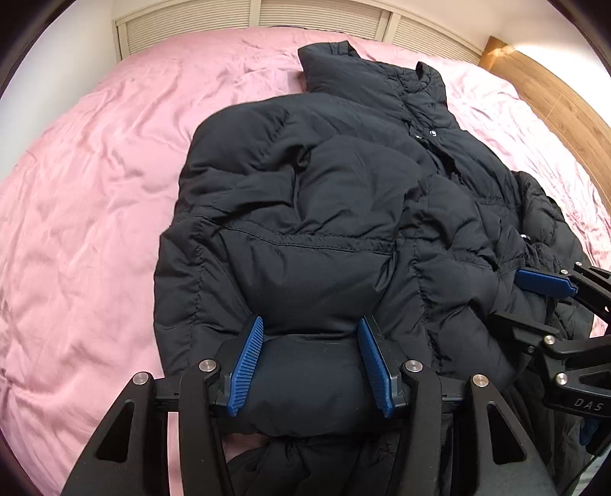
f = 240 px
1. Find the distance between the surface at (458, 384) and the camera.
2.5 in.
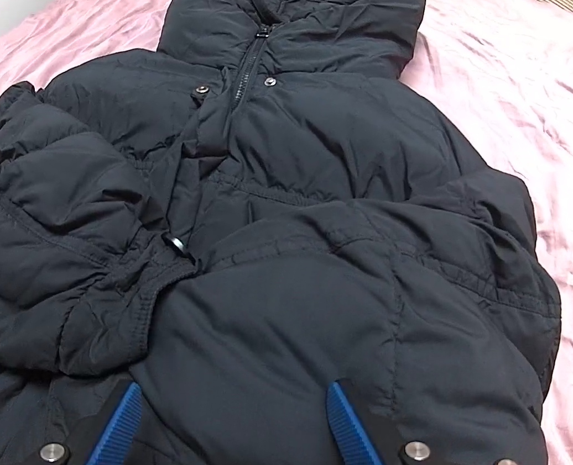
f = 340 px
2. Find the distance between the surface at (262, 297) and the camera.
5.5 in.
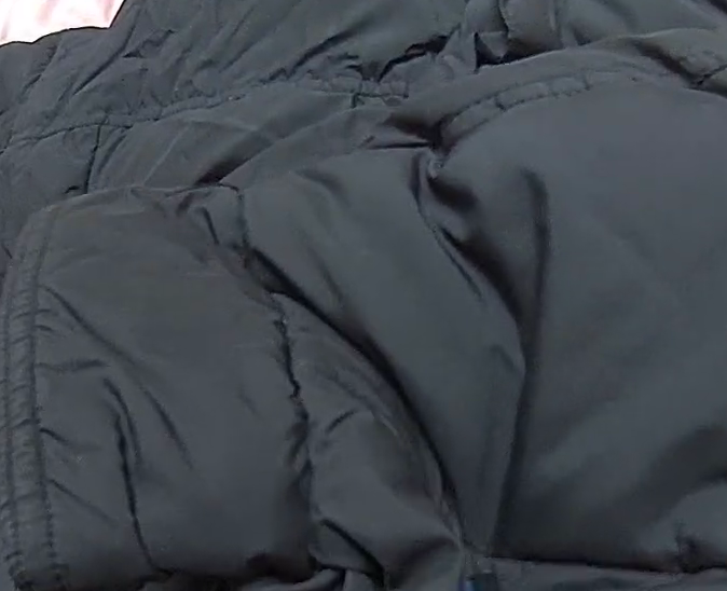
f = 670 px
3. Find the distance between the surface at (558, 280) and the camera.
4.9 in.
